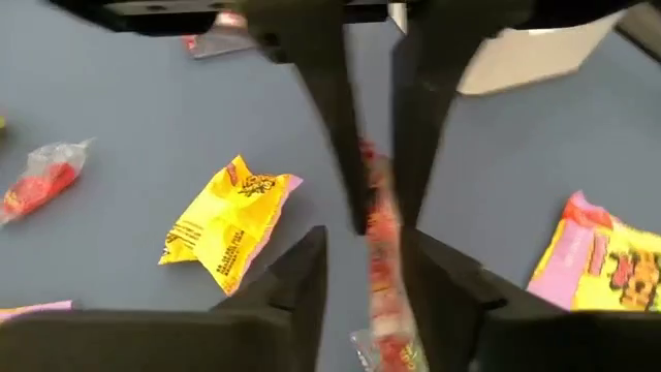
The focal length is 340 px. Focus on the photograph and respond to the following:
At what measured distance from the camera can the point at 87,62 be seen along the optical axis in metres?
0.313

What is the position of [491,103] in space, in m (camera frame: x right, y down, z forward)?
(0.121, -0.065, 0.255)

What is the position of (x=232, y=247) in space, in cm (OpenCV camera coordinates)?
(-5.2, 3.0, 17.5)

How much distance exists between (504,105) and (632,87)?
0.339 feet

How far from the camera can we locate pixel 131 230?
0.209 m

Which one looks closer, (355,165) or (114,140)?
(355,165)

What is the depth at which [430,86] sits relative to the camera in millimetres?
103

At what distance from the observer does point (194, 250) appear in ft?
0.560

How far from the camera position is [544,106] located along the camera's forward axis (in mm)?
251

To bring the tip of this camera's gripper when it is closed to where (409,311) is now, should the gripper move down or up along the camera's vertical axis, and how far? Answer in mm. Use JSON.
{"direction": "down", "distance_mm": 19}

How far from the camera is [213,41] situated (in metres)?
0.310

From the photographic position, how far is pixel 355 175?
11.2 centimetres

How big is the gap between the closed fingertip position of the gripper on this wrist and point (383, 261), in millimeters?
8

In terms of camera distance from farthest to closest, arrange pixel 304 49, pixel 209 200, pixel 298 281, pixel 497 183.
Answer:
pixel 497 183 → pixel 209 200 → pixel 304 49 → pixel 298 281

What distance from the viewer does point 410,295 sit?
0.312 feet

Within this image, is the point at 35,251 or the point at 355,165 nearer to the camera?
the point at 355,165

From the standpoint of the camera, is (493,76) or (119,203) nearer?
(119,203)

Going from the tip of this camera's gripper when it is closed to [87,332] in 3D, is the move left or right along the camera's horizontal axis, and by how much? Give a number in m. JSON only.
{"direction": "left", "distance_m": 0.036}

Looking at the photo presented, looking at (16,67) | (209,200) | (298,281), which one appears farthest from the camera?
(16,67)

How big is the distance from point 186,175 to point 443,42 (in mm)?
193

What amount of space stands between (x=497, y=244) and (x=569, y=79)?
171 millimetres

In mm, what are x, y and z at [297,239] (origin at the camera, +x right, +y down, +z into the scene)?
(-21, 30, 200)

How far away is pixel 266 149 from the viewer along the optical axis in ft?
0.791

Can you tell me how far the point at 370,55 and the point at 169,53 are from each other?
189mm

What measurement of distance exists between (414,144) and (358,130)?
0.019 meters

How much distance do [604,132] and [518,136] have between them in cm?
6.0

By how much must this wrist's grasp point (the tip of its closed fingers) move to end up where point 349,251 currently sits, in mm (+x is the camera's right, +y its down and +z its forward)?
(-1, 17, 84)
